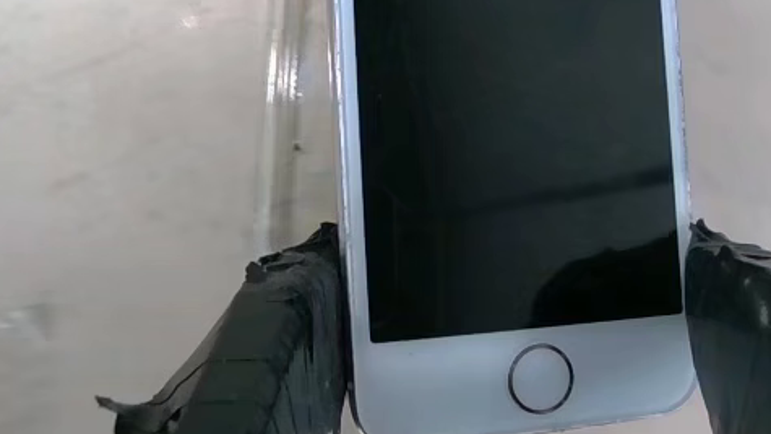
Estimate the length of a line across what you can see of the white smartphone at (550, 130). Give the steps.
Real span ≈ 5.3 cm
Edge pixels: (341, 138), (682, 125)
Span in pixels = √((682 − 341)² + (138 − 125)²) = 341 px
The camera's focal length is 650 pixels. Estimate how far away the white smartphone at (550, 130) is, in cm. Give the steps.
Distance from the camera = focal length × real span / span in pixels = 650 × 5.3 / 341 = 10.1 cm
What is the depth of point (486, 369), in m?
0.094
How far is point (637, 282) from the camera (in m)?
0.098
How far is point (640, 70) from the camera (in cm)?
10.0
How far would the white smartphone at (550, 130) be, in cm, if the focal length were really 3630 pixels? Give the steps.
Distance from the camera = focal length × real span / span in pixels = 3630 × 5.3 / 341 = 56.4 cm
